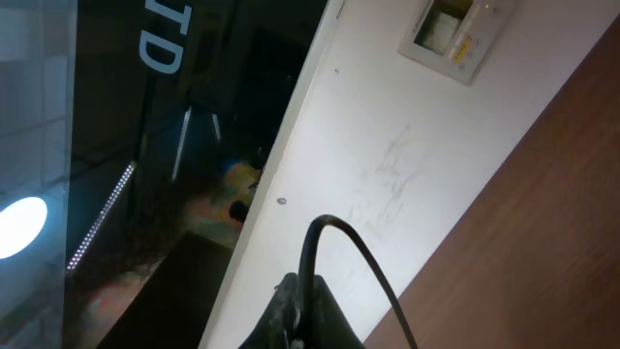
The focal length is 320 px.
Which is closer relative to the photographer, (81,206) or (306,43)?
(306,43)

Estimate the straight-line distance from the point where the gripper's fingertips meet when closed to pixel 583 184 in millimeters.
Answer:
446

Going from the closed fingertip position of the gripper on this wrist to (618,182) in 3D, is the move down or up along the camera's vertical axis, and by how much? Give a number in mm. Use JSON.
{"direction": "up", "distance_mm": 25}

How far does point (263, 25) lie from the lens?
53.2cm

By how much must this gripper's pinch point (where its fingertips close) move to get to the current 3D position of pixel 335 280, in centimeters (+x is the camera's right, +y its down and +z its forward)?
(6.5, 20.7, 61.8)

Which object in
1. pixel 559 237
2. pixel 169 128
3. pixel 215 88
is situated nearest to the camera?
pixel 559 237

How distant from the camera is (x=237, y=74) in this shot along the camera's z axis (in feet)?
1.891

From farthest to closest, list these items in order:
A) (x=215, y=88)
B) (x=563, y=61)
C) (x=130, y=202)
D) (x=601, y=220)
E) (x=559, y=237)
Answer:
(x=130, y=202), (x=215, y=88), (x=563, y=61), (x=559, y=237), (x=601, y=220)

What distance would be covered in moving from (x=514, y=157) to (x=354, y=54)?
1.039ft

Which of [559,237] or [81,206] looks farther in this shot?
[81,206]

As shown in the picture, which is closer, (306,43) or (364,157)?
(306,43)

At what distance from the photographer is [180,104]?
2.028 feet

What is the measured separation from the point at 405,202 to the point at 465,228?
116 mm

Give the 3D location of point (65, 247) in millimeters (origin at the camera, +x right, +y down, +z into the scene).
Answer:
(-656, 200, 845)

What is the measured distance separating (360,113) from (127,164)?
1.728ft

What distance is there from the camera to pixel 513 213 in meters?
0.475

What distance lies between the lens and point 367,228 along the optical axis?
2.110 ft

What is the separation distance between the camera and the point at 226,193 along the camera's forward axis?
2.299ft

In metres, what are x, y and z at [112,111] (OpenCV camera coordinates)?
(-0.400, -0.128, 0.643)

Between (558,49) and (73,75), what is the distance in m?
0.815

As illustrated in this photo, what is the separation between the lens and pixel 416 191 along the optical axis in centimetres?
59.3

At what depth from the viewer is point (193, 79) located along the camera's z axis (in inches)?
23.34

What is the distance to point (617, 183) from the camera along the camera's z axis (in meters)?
0.345

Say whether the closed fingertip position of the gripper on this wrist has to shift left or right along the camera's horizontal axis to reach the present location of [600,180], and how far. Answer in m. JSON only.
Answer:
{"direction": "right", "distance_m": 0.344}

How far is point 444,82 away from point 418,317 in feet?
1.430

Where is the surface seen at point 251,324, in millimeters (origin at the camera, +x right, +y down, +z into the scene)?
(-144, 387, 806)

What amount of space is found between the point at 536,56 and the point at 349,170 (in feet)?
1.108
